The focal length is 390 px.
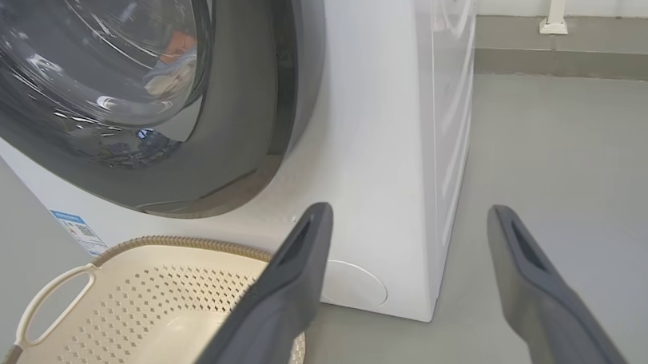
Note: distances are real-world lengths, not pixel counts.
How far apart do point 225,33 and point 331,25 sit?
0.07 metres

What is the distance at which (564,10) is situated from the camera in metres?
0.85

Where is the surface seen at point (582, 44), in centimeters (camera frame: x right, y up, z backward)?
(57.8, 30.9, -76.7)

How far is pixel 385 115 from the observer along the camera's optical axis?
0.957 ft

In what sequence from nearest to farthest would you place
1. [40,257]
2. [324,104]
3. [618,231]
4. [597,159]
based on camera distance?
[324,104]
[618,231]
[597,159]
[40,257]

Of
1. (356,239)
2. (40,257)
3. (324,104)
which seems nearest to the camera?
(324,104)

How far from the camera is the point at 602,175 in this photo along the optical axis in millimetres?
590

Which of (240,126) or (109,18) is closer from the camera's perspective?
(240,126)

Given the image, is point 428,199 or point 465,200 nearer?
point 428,199

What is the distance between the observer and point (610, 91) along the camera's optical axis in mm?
732

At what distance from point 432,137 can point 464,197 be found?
1.081 feet

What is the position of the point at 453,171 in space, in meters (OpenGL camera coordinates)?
(0.174, 0.014, -0.506)

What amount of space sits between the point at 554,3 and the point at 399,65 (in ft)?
2.54

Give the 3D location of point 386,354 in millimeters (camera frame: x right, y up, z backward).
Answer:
(75, -205, -476)

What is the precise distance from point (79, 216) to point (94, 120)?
0.807ft

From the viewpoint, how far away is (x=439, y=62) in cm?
31.8

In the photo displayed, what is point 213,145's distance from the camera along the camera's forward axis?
0.34 m

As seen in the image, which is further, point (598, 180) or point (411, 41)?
point (598, 180)

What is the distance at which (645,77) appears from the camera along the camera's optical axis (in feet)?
2.38

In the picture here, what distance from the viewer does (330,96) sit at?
0.30 metres

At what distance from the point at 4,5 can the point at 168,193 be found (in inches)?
9.78

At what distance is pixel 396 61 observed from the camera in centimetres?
25.8

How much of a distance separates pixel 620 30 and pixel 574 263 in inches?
25.83
